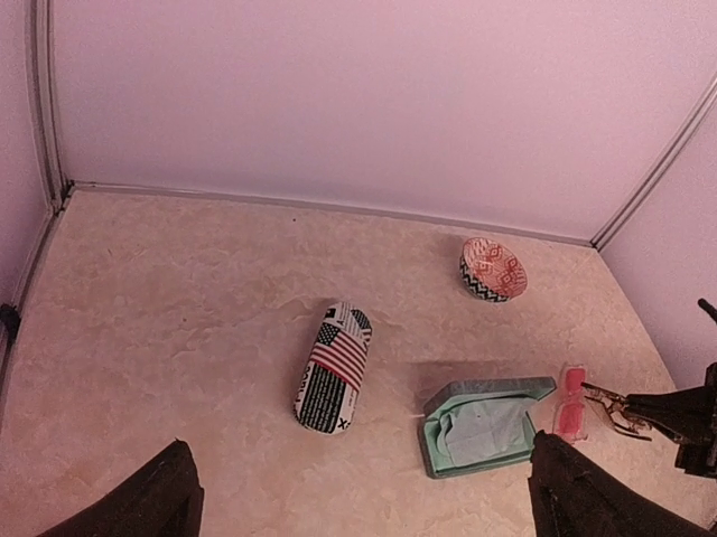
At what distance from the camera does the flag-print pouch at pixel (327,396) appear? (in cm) 37.4 cm
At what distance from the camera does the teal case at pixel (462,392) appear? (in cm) 37.0 cm
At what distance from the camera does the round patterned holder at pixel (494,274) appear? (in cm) 62.6 cm
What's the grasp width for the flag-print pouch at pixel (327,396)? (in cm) 6.0 cm
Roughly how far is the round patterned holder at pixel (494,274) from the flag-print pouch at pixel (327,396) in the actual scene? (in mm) 375 mm
